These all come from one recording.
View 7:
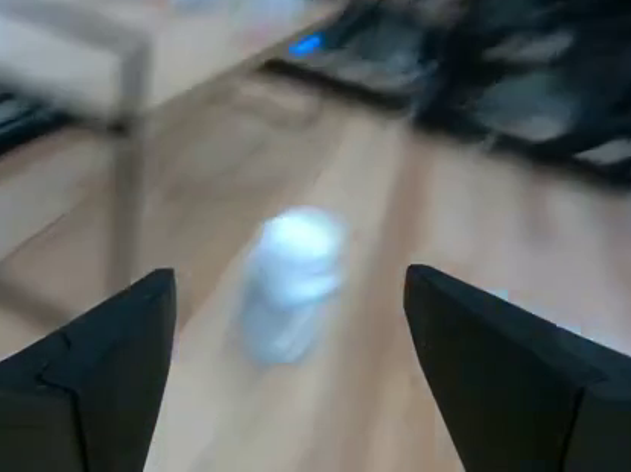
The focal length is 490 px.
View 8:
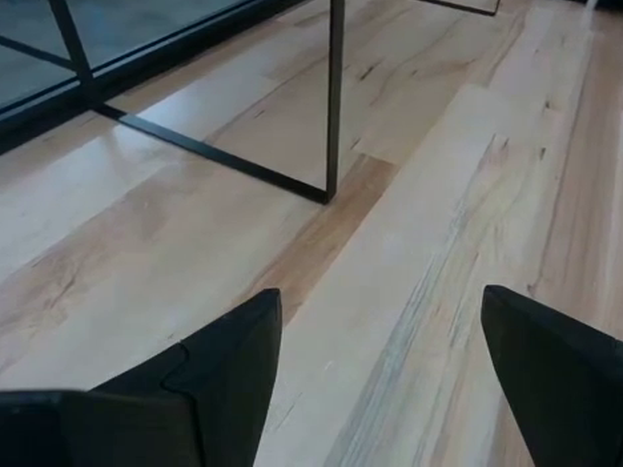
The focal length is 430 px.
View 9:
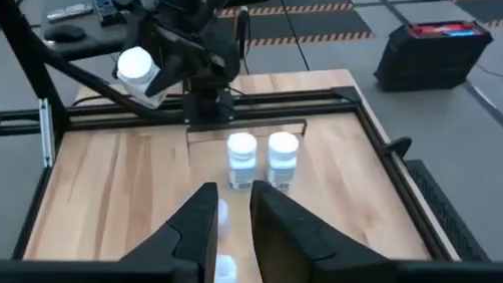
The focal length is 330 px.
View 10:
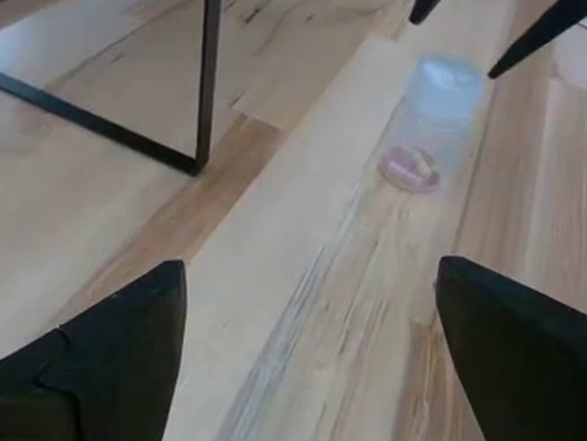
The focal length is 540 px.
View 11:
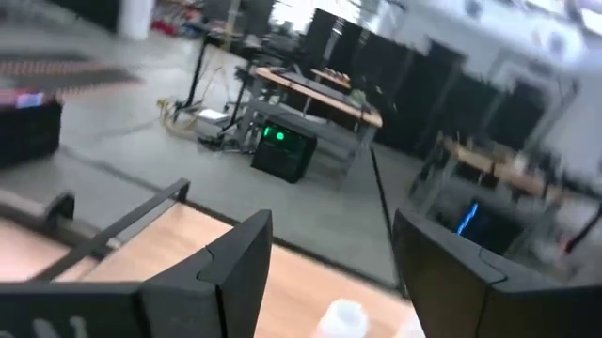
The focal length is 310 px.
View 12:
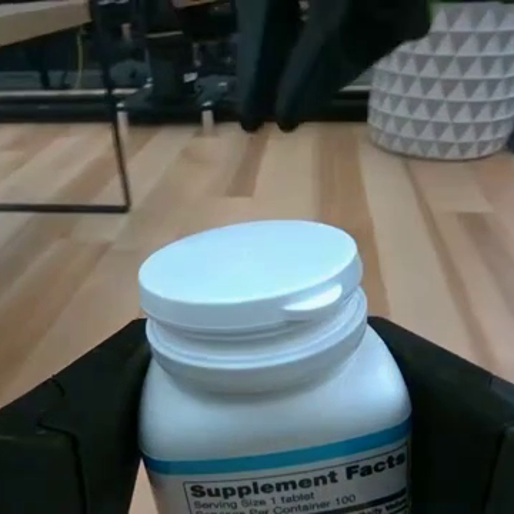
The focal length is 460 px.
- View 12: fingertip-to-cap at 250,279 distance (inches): 1.6
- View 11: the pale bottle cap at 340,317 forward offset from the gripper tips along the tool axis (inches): 4.3
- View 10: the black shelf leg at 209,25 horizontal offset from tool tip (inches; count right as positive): -1.3
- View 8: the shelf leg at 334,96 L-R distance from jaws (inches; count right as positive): -0.6
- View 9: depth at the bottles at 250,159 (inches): 17.9
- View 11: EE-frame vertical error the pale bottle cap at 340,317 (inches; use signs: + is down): 6.3
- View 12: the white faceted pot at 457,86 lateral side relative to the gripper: right
